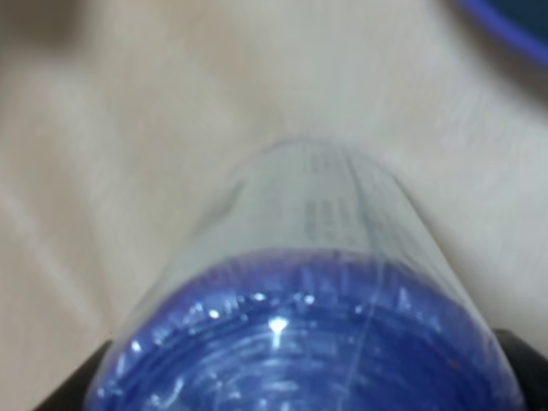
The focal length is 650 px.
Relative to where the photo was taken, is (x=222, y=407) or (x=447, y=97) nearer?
(x=222, y=407)

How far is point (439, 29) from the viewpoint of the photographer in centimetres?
18.1

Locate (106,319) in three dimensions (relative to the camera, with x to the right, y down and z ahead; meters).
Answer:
(-0.054, 0.037, 0.212)

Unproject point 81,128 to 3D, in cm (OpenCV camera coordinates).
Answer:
(-5.8, -2.3, 19.8)

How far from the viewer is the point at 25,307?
8.42 inches

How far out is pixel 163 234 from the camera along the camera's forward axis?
0.665 ft

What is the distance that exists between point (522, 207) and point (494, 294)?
28 millimetres

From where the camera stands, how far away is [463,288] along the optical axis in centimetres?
19.6

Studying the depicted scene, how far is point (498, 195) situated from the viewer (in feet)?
0.621

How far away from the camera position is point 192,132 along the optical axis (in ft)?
0.638

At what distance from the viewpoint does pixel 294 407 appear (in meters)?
0.075

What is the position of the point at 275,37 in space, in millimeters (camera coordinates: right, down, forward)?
(0, -47, 186)

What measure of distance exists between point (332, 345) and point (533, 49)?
99mm

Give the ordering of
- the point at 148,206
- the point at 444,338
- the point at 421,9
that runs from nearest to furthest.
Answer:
the point at 444,338 → the point at 421,9 → the point at 148,206

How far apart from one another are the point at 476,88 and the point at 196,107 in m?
0.080

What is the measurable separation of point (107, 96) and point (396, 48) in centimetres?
8.5

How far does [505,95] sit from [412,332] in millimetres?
126

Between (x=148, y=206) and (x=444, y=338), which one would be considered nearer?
(x=444, y=338)

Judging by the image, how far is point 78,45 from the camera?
192 millimetres

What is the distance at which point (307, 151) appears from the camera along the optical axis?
0.627 ft

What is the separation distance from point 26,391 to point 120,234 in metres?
0.066

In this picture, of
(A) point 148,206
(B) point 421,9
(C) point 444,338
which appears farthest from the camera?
(A) point 148,206

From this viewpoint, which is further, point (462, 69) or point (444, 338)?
point (462, 69)
